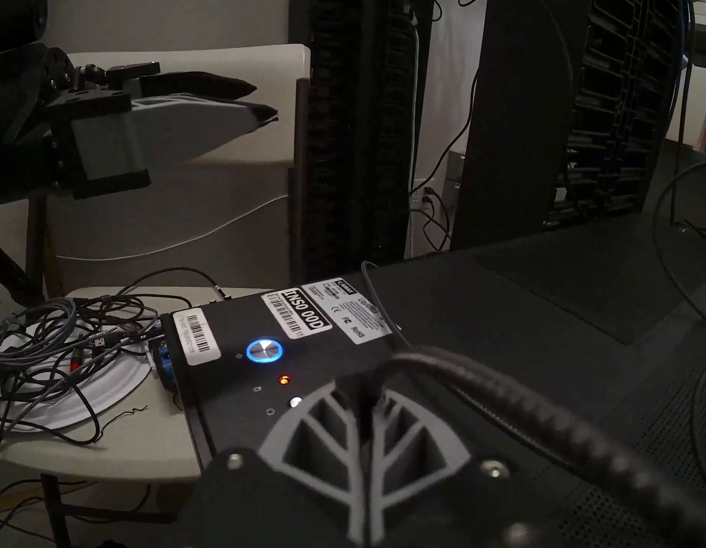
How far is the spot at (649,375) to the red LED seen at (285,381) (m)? 0.194 meters
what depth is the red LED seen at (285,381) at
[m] 0.164 meters
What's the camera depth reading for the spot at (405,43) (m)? 0.938 meters
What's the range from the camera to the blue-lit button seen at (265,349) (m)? 0.182 meters
